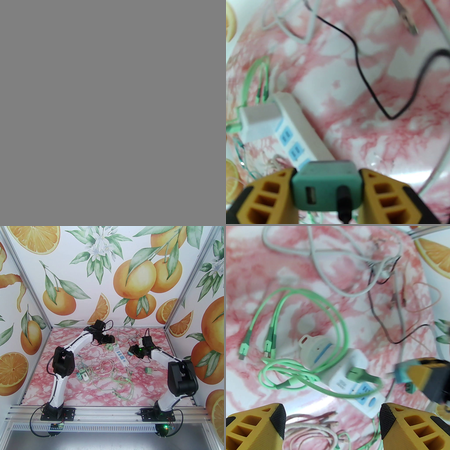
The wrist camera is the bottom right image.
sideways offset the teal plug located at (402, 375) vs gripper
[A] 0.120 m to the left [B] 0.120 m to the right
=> [B]
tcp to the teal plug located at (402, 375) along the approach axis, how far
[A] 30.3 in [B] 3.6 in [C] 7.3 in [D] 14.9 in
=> [B]
